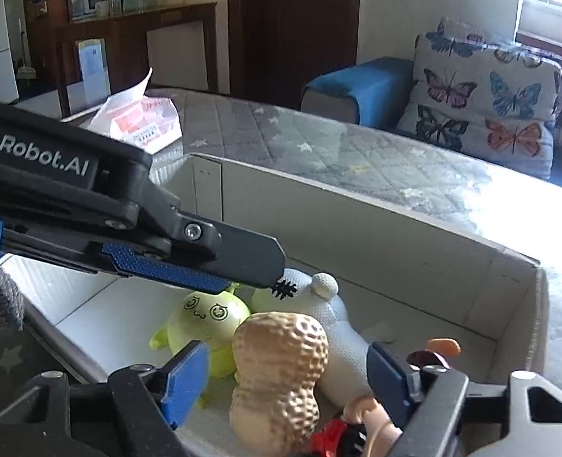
As far as I can tell, the small red doll at (x=357, y=429) is 13.6 cm from the camera.
The distance from the camera to the open cardboard box at (x=396, y=228) comes out to 25.4 cm.
In terms of distance to the camera, between the green round toy at (x=209, y=312) and the tan peanut toy at (x=277, y=377) the larger belongs to the green round toy.
